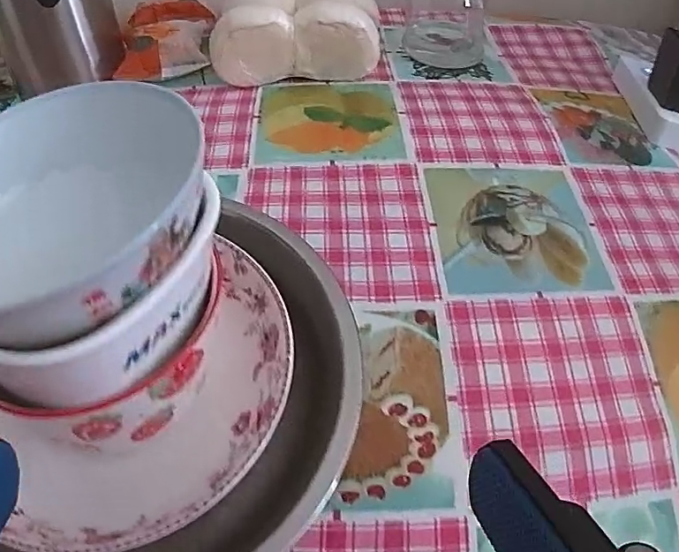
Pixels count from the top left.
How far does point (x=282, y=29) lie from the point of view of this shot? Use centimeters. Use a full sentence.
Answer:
The scene depth at point (x=282, y=29) is 42.1 centimeters.
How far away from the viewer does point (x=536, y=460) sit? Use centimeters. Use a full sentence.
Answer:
The camera is separated from point (x=536, y=460) by 24.6 centimeters.
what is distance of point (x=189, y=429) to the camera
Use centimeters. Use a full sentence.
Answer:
The camera sees point (x=189, y=429) at a depth of 22.4 centimeters.
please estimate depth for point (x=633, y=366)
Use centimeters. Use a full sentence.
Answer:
In this image, the depth of point (x=633, y=366) is roughly 28.0 centimeters.
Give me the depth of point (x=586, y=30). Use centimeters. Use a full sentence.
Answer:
From the lens, point (x=586, y=30) is about 54.6 centimeters away.
